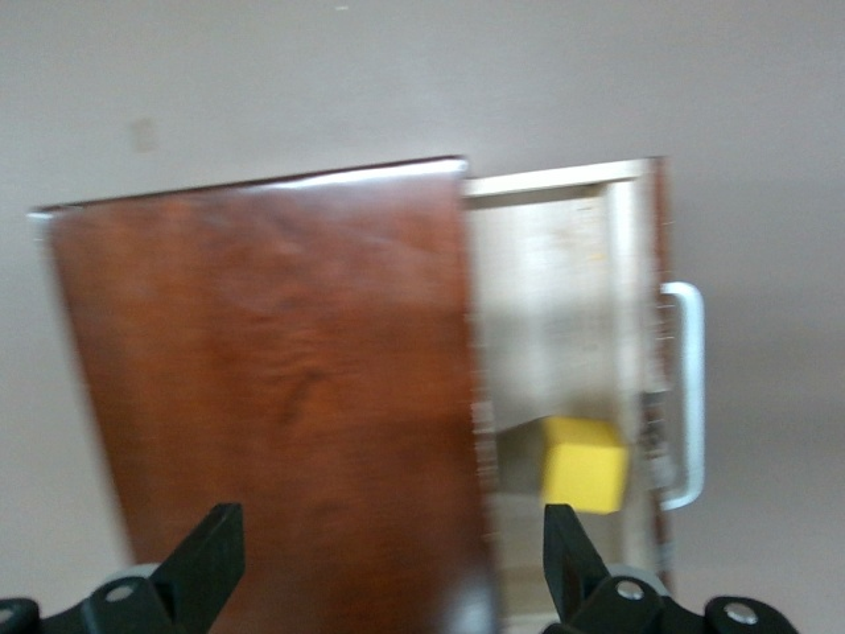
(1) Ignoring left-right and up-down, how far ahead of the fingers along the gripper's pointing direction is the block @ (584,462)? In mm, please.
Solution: Around 158 millimetres.
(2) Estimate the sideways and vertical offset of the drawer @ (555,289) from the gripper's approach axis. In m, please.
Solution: Right: 0.100 metres, up: 0.068 metres.
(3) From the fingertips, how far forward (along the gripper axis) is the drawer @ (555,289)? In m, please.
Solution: Around 0.203 metres.
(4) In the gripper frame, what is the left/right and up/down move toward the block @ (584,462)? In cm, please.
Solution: Right: 11.0 centimetres, down: 4.1 centimetres.
